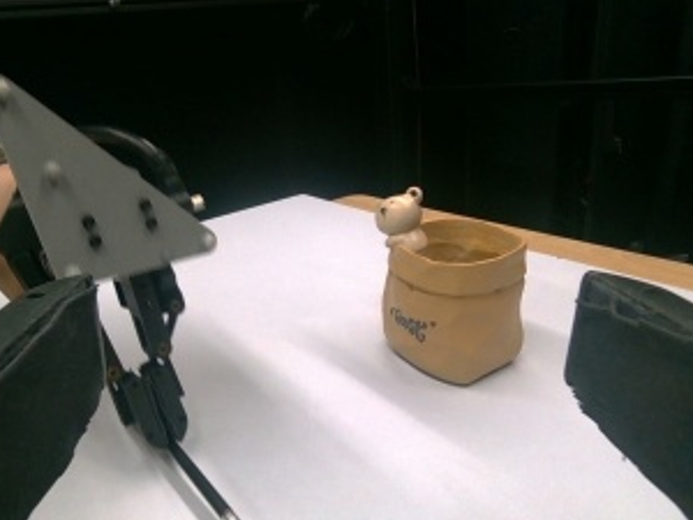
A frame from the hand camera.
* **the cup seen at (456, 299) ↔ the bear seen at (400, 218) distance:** 2.2 inches
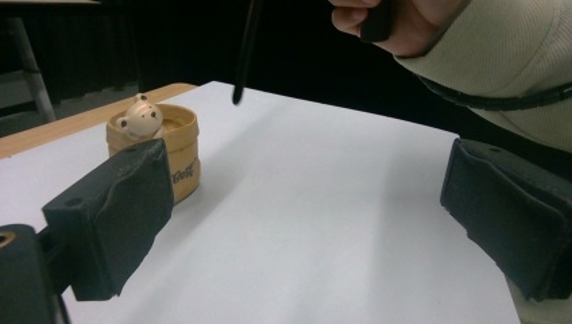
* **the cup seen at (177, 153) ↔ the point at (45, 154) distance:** 7.8 inches
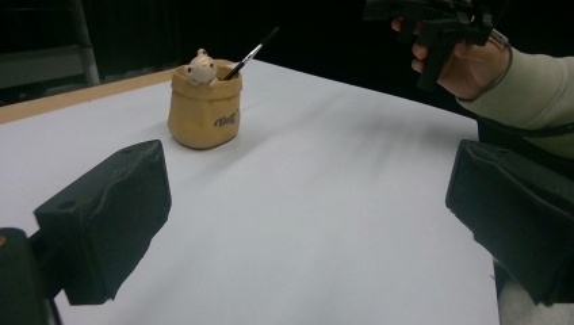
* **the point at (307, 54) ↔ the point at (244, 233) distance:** 35.8 inches
